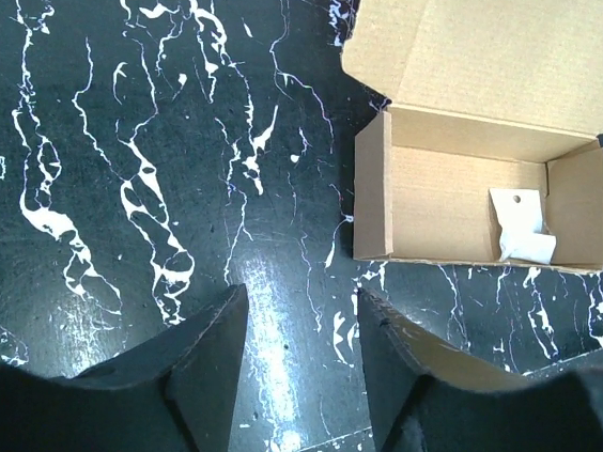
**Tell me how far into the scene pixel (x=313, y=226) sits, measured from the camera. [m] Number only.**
0.292

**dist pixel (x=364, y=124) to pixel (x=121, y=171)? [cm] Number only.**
17.2

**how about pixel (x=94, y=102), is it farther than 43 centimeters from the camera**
No.

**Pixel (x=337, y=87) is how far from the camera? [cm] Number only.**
31.0

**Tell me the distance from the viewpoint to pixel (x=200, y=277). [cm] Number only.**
26.6

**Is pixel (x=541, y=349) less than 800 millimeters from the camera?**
Yes.

